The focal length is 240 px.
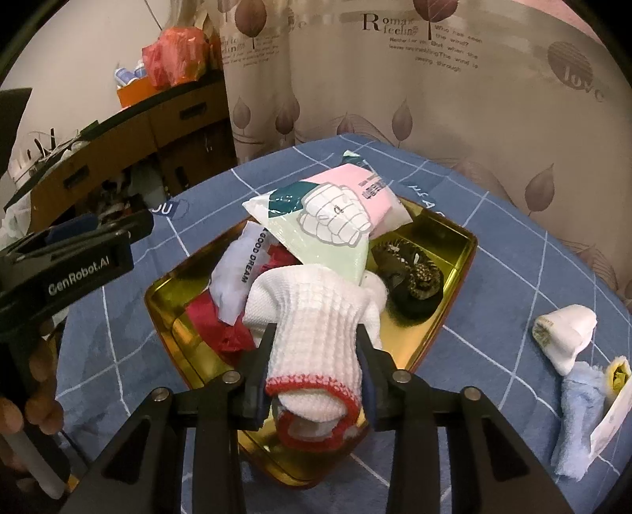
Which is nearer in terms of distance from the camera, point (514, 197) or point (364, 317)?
point (364, 317)

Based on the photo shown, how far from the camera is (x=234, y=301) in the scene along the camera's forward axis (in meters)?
0.151

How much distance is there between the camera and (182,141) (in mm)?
622

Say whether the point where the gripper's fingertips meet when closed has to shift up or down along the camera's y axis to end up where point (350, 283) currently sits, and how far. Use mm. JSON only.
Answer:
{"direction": "up", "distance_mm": 29}

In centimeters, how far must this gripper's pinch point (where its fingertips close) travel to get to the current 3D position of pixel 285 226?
6.4

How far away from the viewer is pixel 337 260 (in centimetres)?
14.3

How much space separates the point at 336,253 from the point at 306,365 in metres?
0.081

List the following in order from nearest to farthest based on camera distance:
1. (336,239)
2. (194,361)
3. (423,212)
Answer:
(336,239), (194,361), (423,212)

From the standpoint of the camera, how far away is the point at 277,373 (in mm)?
74

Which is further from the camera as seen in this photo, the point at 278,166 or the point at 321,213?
the point at 278,166

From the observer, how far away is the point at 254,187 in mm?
333

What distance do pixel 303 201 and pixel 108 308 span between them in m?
0.245

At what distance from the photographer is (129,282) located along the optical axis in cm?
22.3

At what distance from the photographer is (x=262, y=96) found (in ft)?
1.687

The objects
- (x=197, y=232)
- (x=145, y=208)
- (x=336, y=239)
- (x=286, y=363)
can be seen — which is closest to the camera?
(x=286, y=363)

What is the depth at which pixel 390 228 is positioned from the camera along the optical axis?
0.178 m

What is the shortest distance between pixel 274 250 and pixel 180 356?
0.342 feet

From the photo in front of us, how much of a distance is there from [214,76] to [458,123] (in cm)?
69.9

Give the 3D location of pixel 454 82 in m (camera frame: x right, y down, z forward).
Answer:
(0.219, -0.292, 0.252)

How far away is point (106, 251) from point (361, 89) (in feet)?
1.666

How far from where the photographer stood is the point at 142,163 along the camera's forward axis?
715 millimetres

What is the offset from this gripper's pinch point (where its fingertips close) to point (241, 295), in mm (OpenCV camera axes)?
(-49, -19, 24)

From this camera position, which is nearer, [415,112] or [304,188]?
[304,188]

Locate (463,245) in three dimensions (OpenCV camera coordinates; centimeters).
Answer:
(13.8, -2.1, 19.5)

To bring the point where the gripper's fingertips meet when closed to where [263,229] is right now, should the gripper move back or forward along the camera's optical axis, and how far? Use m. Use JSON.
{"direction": "forward", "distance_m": 0.043}

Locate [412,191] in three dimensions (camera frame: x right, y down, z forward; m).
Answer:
(0.138, -0.108, 0.314)

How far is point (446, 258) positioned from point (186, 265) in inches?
9.40
